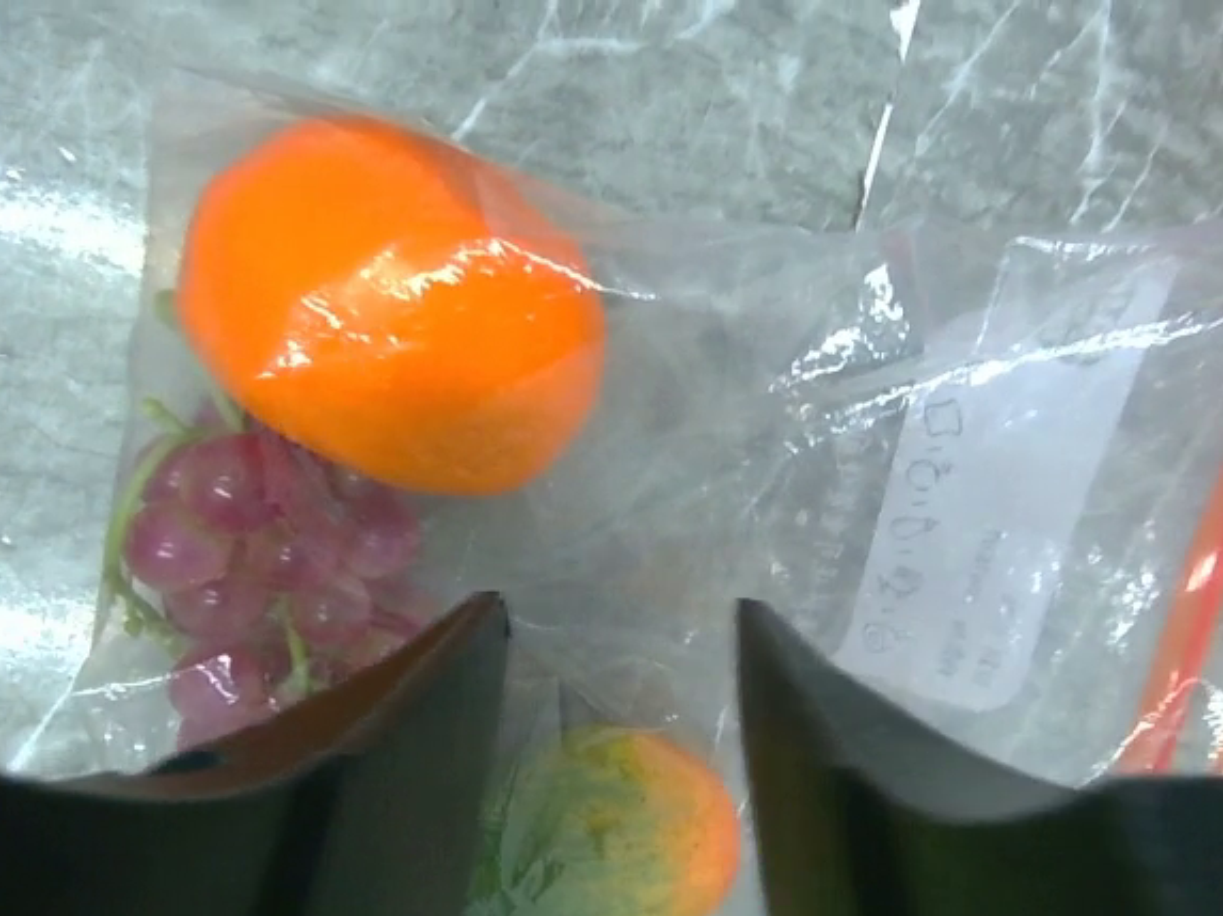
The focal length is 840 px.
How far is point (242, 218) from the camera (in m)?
0.14
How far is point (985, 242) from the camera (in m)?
0.29
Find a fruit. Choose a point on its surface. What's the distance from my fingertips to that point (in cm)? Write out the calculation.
Where the fingertips would meet: at (619, 617), depth ≈ 14.9 cm
Fruit: at (378, 293), depth ≈ 14.5 cm
Forward = object depth - fingertip depth = 14.5 - 14.9 = -0.4 cm
Right of the fingertips ≈ -4.2 cm
Down from the fingertips ≈ -5.7 cm
Total distance = √(forward² + right² + down²) = √((-0.4)² + (-4.2)² + (-5.7)²) = 7.1 cm
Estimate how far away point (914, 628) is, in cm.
29.7
